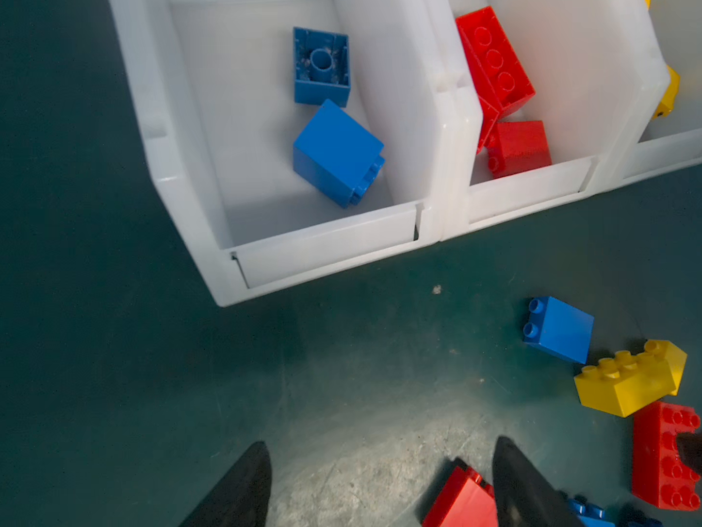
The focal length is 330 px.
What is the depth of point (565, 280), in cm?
23.9
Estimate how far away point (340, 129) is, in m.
0.174
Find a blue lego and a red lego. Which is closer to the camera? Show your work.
Blue lego: at (335, 149), depth ≈ 17.3 cm
Red lego: at (665, 480), depth ≈ 22.0 cm
Depths: 17.3 < 22.0
Closer: blue lego
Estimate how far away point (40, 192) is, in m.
0.167
